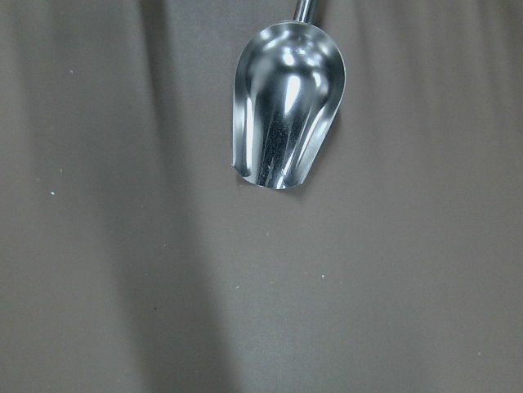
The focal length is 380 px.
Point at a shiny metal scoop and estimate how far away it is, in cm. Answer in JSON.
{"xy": [289, 85], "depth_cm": 33.9}
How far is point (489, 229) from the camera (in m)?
0.37
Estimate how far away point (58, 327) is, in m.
0.37
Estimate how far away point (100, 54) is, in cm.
36.3
